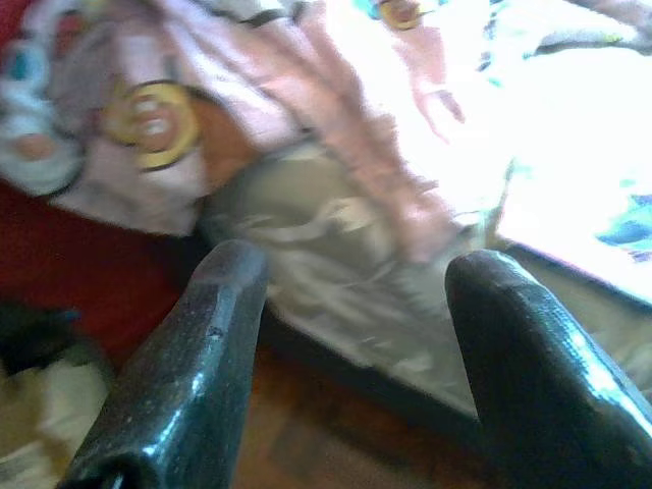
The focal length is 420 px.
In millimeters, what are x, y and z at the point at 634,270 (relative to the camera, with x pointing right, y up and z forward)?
(283, -25, 377)

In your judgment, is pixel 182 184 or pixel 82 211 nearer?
pixel 182 184

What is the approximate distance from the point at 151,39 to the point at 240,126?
0.117 m

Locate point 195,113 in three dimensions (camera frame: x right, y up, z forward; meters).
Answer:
(-0.116, 0.114, 0.365)

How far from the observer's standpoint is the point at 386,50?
43.9 centimetres

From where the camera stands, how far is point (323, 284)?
46.7 centimetres

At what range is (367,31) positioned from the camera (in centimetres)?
44.4

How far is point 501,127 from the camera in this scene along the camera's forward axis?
0.460 metres

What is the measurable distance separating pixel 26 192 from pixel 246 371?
487 mm

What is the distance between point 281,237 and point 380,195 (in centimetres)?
12.2

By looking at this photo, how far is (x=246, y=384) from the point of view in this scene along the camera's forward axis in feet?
0.256

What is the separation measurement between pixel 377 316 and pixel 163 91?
317mm

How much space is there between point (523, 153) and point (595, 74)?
29.6cm

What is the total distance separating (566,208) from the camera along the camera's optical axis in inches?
16.13

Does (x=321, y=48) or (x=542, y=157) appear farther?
(x=542, y=157)

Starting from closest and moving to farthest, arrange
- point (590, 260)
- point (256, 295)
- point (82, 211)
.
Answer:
point (256, 295), point (590, 260), point (82, 211)

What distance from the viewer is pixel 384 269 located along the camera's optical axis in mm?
414

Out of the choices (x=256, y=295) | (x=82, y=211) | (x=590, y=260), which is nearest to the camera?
(x=256, y=295)

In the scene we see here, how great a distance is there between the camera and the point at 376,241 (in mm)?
398

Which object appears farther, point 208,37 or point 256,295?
point 208,37

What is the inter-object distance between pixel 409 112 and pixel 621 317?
0.269 m

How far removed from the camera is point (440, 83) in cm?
42.3

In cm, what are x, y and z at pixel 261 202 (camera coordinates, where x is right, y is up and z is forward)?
(-6.8, 4.2, 42.8)
